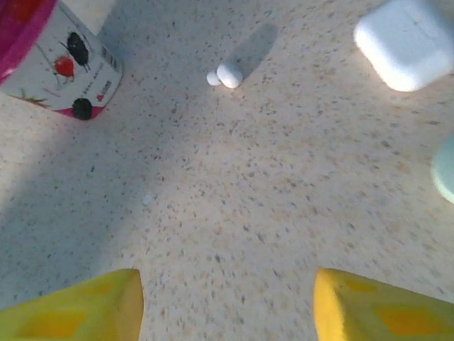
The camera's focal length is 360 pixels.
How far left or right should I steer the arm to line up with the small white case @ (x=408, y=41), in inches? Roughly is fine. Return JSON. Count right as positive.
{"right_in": 4}
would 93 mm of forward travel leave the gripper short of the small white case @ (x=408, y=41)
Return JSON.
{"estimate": true}
